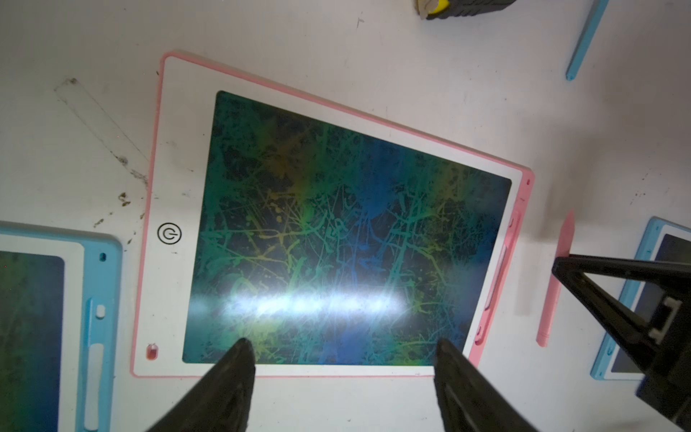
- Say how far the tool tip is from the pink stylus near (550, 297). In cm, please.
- roughly 25.6cm
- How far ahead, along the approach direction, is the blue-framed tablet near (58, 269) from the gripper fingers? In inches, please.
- roughly 1.9in
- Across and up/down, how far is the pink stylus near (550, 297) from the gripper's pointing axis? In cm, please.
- right: 20.8cm, down: 9.1cm
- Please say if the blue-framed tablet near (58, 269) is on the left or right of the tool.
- left
